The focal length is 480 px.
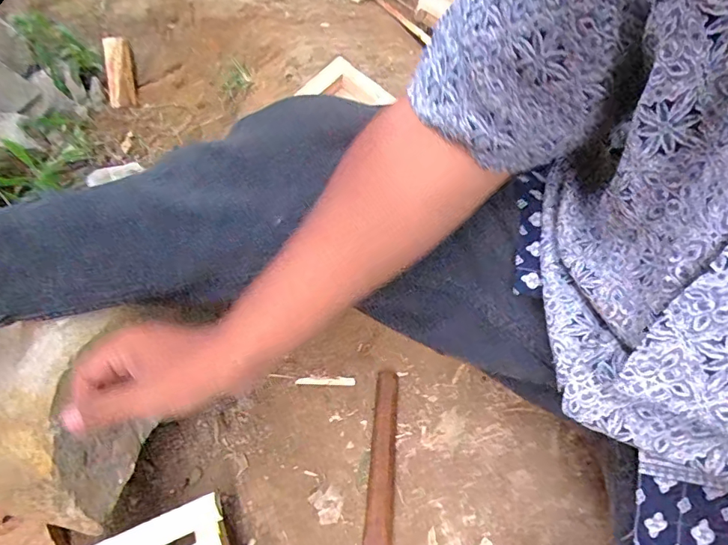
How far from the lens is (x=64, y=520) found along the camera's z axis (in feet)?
1.432

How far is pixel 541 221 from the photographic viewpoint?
35.4 cm

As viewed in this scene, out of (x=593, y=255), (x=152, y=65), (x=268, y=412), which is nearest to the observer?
(x=593, y=255)

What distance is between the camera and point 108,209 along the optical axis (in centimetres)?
46.9

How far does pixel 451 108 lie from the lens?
0.989ft

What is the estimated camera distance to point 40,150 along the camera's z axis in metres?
0.845

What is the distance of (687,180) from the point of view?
23.4cm

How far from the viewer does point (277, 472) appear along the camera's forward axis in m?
0.550

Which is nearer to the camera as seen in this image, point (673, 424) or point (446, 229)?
point (673, 424)

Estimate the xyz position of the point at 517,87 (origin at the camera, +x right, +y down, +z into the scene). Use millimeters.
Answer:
(86, -104, 272)

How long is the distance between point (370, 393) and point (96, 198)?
0.376 meters

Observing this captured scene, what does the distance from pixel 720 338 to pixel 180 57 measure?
3.490ft

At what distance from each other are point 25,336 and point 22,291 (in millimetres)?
59

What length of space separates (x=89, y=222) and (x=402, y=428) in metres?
0.402

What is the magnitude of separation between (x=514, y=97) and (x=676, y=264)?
0.125 metres

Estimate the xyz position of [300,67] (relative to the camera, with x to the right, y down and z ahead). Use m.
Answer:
(-0.106, -0.342, 0.807)

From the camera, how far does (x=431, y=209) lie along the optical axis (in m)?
0.344

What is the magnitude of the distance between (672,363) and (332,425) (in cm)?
41.9

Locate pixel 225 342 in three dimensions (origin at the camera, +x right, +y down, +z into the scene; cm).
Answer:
(-9.8, 5.0, 34.2)

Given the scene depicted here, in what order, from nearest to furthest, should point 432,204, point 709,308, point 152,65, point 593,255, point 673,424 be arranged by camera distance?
point 709,308 < point 673,424 < point 593,255 < point 432,204 < point 152,65

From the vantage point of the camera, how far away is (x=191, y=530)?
477 millimetres

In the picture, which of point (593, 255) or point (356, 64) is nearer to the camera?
point (593, 255)

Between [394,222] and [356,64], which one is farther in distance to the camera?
[356,64]
